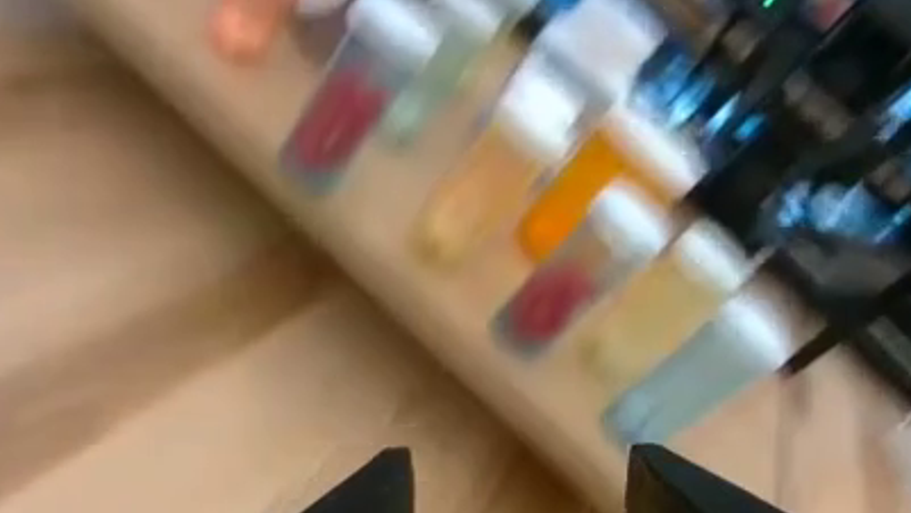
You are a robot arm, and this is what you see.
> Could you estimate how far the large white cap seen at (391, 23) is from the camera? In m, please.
0.219 m.
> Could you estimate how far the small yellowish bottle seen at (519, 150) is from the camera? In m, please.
0.235 m.
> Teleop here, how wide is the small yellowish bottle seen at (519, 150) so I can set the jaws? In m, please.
0.026 m.
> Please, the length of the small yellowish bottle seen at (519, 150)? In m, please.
0.079 m.
